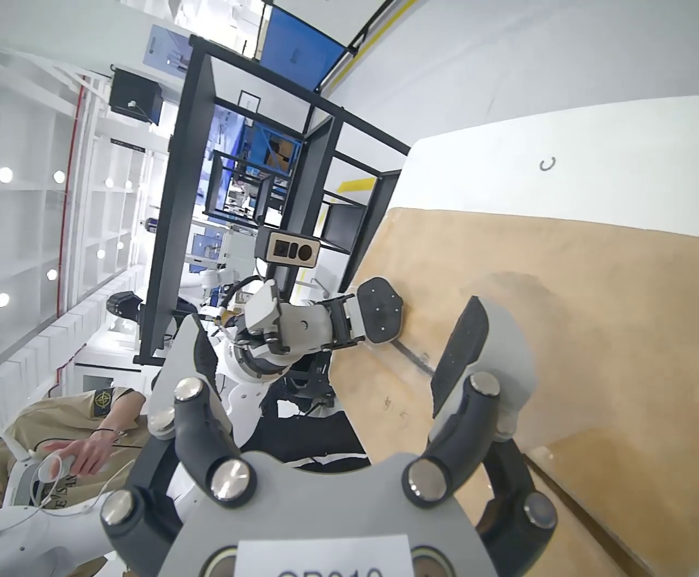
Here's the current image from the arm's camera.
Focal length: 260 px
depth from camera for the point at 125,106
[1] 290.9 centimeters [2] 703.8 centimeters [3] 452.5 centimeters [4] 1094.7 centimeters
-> [1] 290.9 centimeters
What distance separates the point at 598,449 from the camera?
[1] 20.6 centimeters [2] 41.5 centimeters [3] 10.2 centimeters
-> [3] 10.2 centimeters
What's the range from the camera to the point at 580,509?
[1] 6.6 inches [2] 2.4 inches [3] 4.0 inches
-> [3] 4.0 inches
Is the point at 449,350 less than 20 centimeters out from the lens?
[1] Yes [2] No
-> [1] Yes
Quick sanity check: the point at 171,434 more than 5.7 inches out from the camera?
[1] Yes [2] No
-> [2] No
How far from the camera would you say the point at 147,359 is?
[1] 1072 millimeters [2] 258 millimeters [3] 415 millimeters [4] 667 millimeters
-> [4] 667 millimeters
